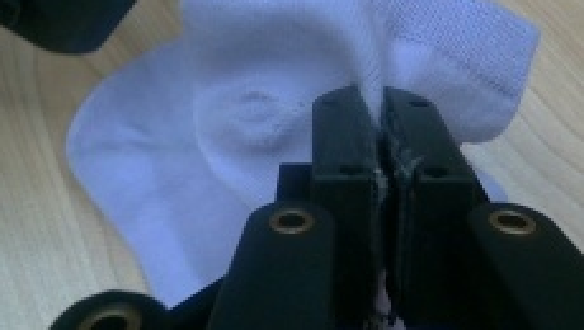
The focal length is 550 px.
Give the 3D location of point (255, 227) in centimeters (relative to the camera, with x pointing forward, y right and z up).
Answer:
(7.0, -0.5, -0.8)

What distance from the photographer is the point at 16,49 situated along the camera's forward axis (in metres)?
0.19

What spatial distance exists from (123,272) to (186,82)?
0.06 metres

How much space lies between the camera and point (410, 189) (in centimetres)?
7.5

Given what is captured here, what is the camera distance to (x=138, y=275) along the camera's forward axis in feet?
0.51

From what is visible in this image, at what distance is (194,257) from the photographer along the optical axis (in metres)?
0.15

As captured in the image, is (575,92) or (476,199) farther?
(575,92)

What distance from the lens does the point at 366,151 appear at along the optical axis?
7.9 centimetres

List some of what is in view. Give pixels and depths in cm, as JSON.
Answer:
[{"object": "sock", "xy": [308, 8], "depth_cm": 9.0}]

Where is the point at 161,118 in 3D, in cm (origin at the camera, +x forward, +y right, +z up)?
(17.1, -4.0, 1.5)

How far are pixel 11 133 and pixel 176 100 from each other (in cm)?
5.3

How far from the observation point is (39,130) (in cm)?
17.6

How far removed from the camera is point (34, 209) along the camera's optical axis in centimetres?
16.5

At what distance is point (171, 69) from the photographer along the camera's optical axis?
176mm

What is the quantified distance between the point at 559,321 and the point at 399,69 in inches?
2.17

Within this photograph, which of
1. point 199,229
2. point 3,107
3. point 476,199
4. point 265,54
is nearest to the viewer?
point 476,199

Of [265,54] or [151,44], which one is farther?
[151,44]
